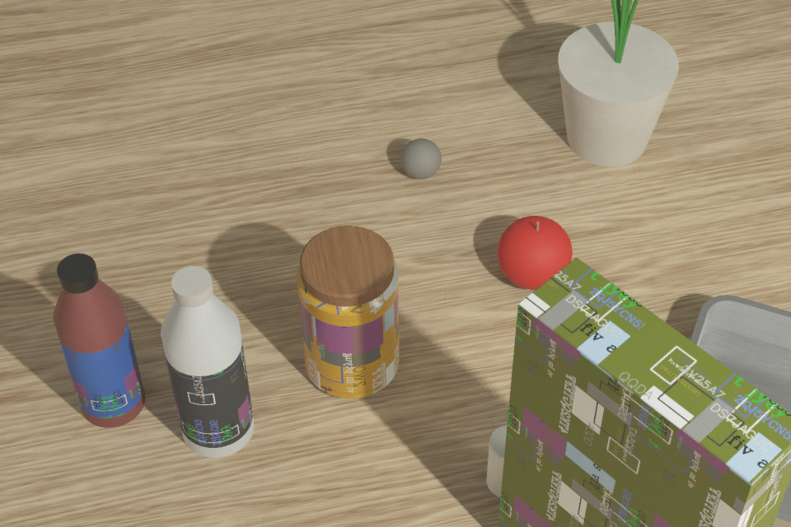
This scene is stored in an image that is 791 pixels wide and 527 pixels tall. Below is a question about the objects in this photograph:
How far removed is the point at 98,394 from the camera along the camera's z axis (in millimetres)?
1218

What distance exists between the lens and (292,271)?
1.37 metres

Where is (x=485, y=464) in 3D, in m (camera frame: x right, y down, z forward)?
(0.076, 0.168, 1.230)

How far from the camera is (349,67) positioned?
1543 mm

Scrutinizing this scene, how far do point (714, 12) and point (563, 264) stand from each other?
0.44 metres

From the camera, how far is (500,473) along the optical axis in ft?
3.87

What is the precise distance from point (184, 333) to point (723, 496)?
43.8cm

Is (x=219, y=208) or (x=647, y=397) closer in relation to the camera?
(x=647, y=397)

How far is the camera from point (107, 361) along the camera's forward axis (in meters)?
1.19

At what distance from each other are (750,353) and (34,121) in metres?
0.74

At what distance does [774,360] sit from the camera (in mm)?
1292

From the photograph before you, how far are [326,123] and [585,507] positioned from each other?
59.2 cm

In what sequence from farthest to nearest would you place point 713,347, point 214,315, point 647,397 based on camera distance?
point 713,347
point 214,315
point 647,397

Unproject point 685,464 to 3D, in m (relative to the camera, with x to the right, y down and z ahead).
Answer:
(0.178, 0.123, 0.899)

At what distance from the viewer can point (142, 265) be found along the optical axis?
1372mm

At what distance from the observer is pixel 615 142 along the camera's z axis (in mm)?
1412

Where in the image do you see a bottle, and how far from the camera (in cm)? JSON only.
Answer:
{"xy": [207, 366], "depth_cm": 113.7}

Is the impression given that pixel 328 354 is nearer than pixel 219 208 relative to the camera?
Yes
